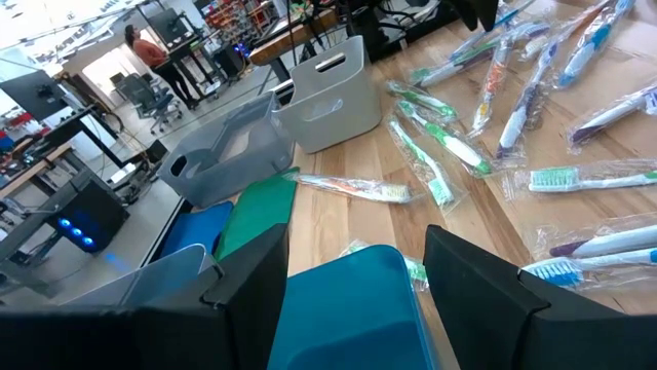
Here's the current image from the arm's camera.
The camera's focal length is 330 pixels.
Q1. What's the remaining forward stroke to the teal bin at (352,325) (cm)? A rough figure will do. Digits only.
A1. 9

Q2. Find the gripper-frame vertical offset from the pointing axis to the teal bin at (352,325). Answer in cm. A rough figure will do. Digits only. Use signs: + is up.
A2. -11

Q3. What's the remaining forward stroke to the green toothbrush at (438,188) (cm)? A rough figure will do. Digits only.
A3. 19

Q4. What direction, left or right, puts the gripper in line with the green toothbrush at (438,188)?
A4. right

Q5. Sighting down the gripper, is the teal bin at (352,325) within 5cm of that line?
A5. No.

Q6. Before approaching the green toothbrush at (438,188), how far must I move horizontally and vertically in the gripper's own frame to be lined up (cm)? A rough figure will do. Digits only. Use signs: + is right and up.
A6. (9, -5)

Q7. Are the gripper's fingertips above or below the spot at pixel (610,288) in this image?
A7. Above.

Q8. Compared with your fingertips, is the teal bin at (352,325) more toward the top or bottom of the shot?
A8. Bottom.

